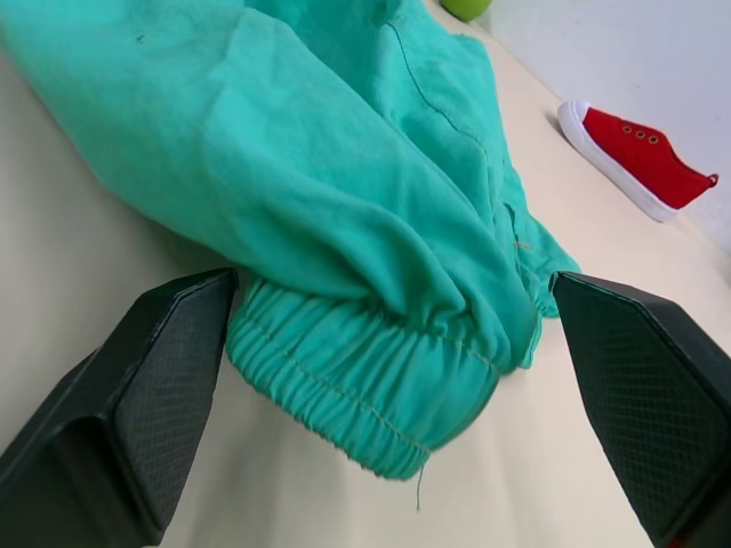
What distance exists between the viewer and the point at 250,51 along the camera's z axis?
0.339 ft

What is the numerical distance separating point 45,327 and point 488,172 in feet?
0.394

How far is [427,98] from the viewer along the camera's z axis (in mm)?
135

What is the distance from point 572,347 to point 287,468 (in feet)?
0.249

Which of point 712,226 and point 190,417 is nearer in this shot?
point 190,417

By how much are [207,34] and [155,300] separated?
0.229 ft

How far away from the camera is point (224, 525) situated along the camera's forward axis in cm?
10.0

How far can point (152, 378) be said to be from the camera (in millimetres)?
63

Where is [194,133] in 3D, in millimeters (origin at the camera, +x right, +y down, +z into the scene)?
(-33, -26, 85)

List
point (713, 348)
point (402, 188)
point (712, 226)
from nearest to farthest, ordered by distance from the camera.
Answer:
point (713, 348) → point (402, 188) → point (712, 226)

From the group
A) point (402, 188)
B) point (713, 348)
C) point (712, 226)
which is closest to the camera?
point (713, 348)

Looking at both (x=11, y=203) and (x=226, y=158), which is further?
(x=11, y=203)

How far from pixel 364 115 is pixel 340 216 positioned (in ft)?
0.101

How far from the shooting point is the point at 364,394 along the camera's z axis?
8.4cm

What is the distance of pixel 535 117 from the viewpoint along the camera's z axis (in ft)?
1.771

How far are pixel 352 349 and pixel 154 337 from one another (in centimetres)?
3.5

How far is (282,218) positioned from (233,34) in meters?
0.054

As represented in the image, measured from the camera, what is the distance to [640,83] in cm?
57.3

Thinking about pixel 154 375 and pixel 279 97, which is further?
pixel 279 97

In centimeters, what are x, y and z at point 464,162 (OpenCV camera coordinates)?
(2.6, -2.9, 12.0)

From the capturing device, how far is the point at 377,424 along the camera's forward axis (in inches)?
3.25

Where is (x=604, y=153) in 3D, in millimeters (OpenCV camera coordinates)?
(264, -130, 491)

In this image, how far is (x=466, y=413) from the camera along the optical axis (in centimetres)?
8.7
